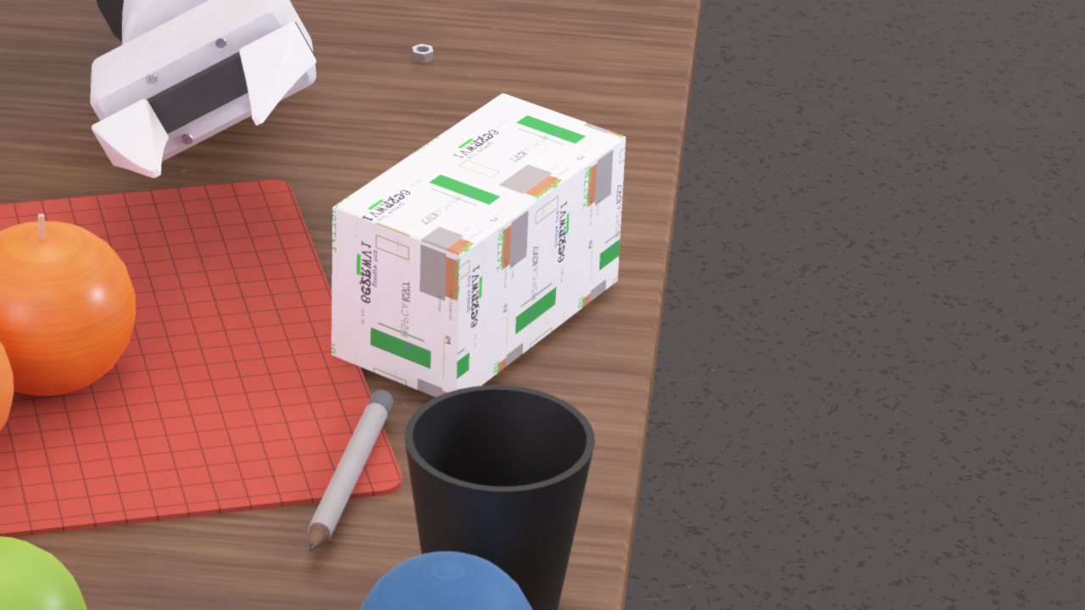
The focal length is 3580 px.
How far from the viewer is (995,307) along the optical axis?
9.290 feet

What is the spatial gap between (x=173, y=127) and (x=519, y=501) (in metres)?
0.33

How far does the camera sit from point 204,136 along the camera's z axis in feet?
5.14

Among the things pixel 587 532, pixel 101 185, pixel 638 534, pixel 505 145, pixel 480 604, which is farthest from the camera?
pixel 638 534

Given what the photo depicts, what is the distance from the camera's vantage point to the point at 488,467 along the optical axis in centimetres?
136.9

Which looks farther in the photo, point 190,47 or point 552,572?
point 190,47

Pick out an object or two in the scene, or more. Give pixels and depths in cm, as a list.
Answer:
- nut (422,53): 173.8 cm
- pen (349,468): 142.2 cm

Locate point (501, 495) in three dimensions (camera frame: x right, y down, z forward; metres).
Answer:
(-0.015, 0.069, 1.300)

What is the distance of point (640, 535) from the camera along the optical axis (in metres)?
2.55

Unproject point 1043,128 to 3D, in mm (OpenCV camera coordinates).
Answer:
(431, -152, 3085)

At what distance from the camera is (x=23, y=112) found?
1.69m

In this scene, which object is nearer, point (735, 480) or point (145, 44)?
point (145, 44)

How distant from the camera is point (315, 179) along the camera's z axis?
5.384 feet

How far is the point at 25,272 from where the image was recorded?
4.715ft

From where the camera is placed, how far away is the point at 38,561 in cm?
128.2

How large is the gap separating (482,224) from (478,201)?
0.02 metres

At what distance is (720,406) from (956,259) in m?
0.30

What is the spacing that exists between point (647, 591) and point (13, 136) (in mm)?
929
